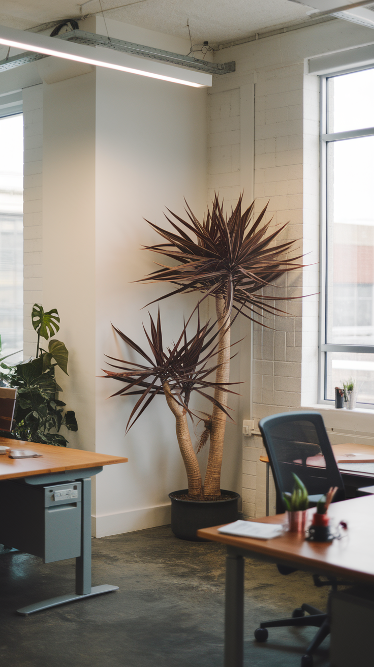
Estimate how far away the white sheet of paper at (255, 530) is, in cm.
248.2
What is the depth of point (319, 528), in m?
2.383
